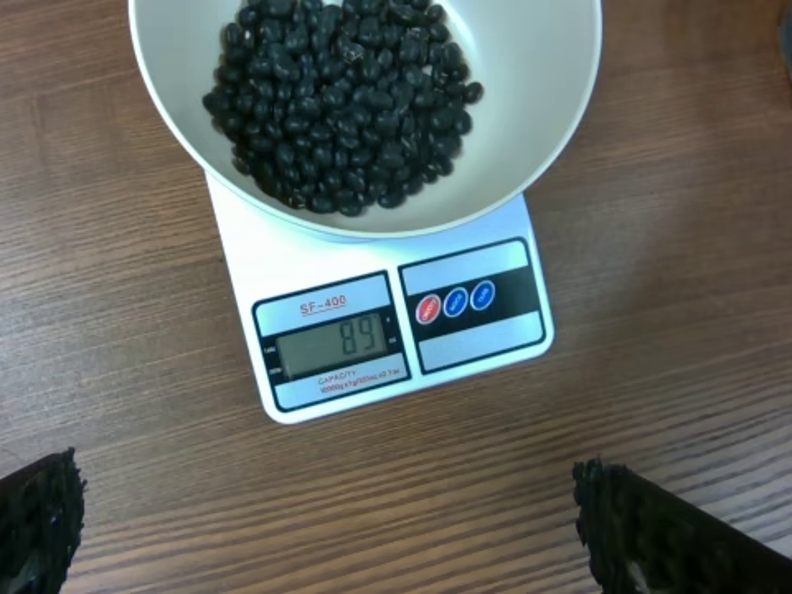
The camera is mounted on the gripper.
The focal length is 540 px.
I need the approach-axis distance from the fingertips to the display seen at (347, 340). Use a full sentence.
To be level with the display seen at (347, 340), the gripper must still advance 15.5 centimetres.
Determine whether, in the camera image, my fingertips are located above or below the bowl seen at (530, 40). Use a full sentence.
The fingertips appear below the bowl seen at (530, 40) in the camera image.
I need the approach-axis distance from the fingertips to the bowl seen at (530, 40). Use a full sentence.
To be level with the bowl seen at (530, 40), the gripper must still advance 18.2 centimetres.
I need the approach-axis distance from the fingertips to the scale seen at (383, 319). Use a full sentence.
To be level with the scale seen at (383, 319), the gripper must still advance 16.1 centimetres.
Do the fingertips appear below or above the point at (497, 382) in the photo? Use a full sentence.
In the photo, the fingertips are below the point at (497, 382).
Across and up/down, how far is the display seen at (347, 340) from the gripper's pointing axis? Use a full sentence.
To line the gripper up with the display seen at (347, 340) in its own frame, it should move 0.2 centimetres right and 6.1 centimetres down.
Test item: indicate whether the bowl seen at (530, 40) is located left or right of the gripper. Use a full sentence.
The bowl seen at (530, 40) lies to the gripper's right.
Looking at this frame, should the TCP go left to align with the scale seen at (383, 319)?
no
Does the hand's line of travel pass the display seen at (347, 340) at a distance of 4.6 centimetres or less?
no
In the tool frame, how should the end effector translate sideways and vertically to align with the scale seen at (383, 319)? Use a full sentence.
The in-plane displacement from the gripper axis to the scale seen at (383, 319) amounts to 2.0 centimetres right and 5.3 centimetres down.
